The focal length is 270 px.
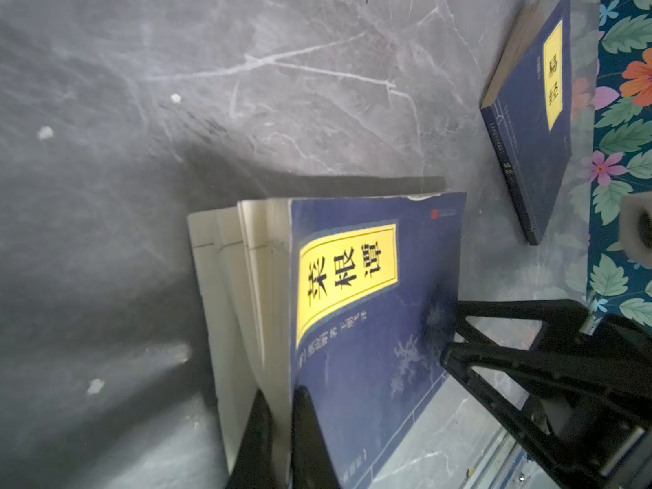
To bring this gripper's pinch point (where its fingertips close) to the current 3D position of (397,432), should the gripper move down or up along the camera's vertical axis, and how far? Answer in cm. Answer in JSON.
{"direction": "down", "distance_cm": 5.1}

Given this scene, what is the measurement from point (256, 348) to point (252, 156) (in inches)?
2.81

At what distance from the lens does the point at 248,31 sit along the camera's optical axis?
0.353 feet

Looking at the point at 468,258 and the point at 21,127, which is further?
the point at 468,258

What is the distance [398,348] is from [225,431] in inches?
3.82

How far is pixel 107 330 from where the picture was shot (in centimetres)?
8.0

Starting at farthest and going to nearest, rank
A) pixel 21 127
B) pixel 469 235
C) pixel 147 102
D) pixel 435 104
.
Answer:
pixel 469 235 → pixel 435 104 → pixel 147 102 → pixel 21 127

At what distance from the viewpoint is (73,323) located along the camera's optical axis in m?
0.073

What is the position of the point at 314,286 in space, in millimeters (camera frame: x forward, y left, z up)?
(102, 5, -15)

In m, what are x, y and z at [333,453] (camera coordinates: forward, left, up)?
(0.118, -0.002, -0.084)

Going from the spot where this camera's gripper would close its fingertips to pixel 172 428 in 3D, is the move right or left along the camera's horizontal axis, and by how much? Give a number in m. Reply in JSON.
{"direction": "left", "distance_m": 0.043}

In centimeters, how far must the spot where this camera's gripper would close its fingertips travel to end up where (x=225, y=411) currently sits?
3.0

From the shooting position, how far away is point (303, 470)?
0.200 feet

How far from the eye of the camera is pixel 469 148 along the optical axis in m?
0.244

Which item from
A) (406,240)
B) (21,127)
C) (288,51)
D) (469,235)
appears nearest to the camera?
(21,127)

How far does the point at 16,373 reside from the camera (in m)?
0.065

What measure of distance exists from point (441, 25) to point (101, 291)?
0.817ft

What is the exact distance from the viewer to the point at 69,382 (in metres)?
0.073

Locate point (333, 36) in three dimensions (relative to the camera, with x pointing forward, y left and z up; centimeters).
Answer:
(13.8, -0.3, 9.6)

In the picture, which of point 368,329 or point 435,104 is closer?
point 368,329

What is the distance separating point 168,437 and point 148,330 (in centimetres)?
4.0

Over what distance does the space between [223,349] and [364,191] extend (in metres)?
0.108

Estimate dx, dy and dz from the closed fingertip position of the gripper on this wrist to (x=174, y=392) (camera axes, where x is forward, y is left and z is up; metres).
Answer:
(0.003, 0.042, 0.000)

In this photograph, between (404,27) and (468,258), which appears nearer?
(404,27)

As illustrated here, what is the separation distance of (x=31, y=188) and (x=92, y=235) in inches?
0.73

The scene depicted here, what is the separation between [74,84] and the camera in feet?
0.233

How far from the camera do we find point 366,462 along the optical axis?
0.141 m
